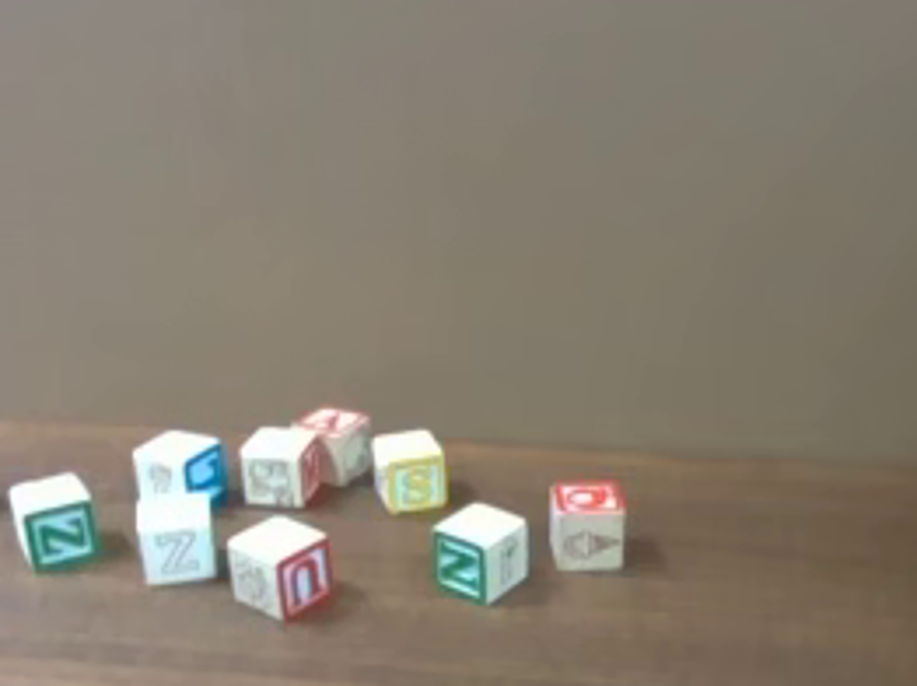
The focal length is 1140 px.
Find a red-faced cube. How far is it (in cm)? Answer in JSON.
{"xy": [589, 498], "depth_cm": 51.4}
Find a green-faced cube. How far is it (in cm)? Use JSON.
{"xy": [481, 547], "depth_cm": 47.8}
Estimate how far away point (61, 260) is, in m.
0.619
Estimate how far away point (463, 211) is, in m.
0.588
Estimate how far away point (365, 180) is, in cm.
58.7
